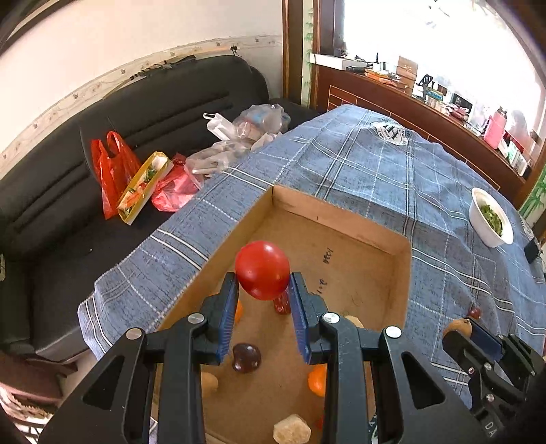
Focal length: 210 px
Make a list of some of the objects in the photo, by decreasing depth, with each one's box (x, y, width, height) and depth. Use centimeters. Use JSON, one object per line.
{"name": "clear plastic bag", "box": [233, 104, 57, 33], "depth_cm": 84.5}
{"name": "clear plastic bag", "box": [203, 113, 36, 28], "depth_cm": 82.2}
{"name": "clear plastic bag", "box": [184, 141, 66, 34], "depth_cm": 73.6}
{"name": "red plastic bag", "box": [91, 131, 50, 88], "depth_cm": 70.8}
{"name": "red plastic bag", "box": [151, 154, 48, 58], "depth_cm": 67.5}
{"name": "cardboard box", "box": [161, 186, 250, 258], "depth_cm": 23.8}
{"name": "orange fruit", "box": [308, 364, 19, 33], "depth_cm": 14.2}

